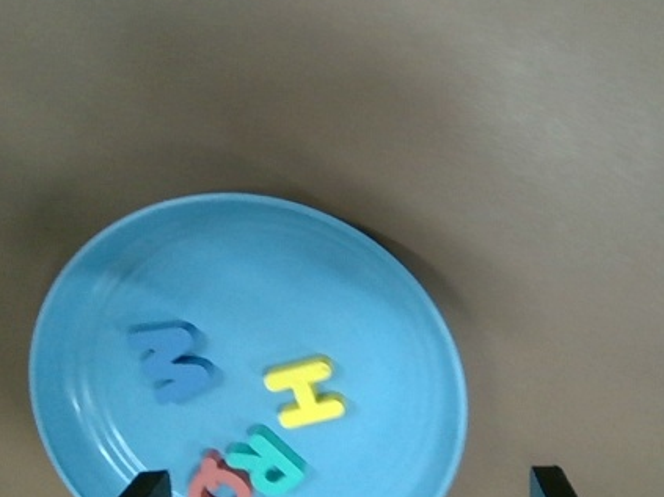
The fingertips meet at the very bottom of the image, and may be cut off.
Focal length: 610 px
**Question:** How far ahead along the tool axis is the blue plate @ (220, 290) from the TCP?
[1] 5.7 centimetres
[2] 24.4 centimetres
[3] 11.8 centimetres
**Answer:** 3

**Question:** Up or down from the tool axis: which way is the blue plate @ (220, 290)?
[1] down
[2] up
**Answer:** 2

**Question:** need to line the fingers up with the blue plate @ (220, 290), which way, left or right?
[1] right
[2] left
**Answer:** 2

